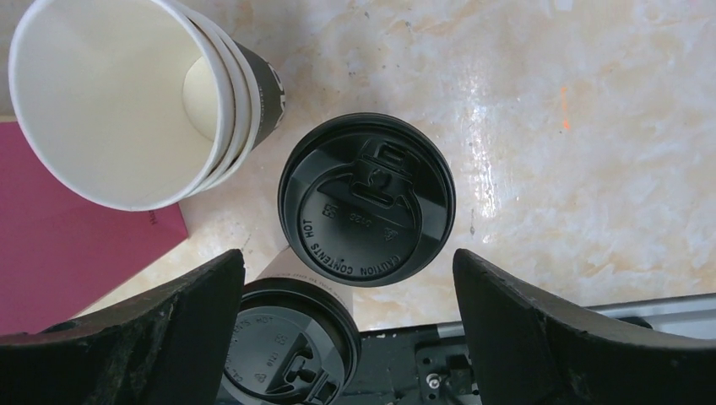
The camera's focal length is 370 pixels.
Estimate how much forward motion is left before the fingertips draw even with the black lid at [366, 189].
A: 3.7 centimetres
B: 11.7 centimetres
C: 2.1 centimetres
D: 6.6 centimetres
A
Side of the pink paper bag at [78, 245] with respect to the end effector: left or right?
A: right
B: left
B
Exercise: find the lateral displacement from the fingertips to the black lid at [366, 189].
right: 0.8 centimetres
Determine if the end effector, advanced 6.1 centimetres along its pointing direction, would still be short of the pink paper bag.
A: No
B: Yes
A
